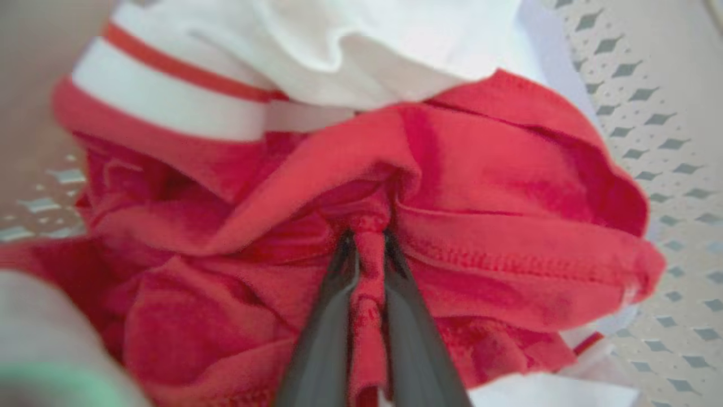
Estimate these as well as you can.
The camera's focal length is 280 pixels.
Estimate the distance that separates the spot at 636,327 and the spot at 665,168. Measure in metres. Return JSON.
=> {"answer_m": 0.079}
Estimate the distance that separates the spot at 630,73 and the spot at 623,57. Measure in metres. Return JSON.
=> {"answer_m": 0.007}
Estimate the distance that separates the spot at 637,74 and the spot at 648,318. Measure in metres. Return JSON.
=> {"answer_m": 0.114}
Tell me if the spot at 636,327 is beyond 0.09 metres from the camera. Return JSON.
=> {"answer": true}
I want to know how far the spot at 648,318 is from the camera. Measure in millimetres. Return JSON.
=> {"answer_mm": 127}
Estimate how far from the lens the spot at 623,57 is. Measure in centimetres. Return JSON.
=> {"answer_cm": 10.1}
